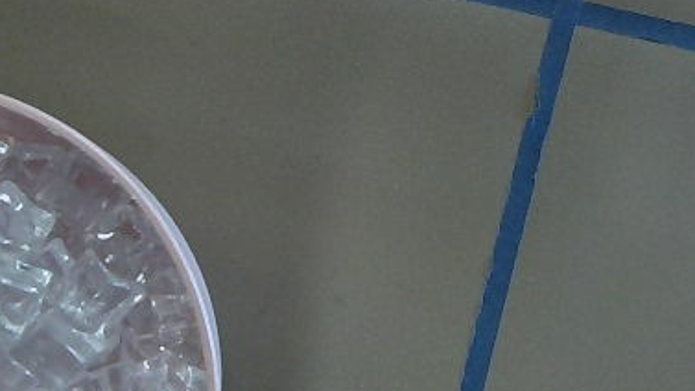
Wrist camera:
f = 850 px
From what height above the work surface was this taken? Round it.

Approximately 36cm

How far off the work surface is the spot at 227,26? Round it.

Approximately 0cm

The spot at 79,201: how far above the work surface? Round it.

Approximately 5cm

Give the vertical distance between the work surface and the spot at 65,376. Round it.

Approximately 6cm

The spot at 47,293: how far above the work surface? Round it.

Approximately 5cm

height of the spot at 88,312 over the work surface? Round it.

Approximately 5cm

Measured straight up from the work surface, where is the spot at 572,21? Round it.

Approximately 0cm

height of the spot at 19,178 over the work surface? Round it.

Approximately 5cm

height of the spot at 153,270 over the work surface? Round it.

Approximately 5cm

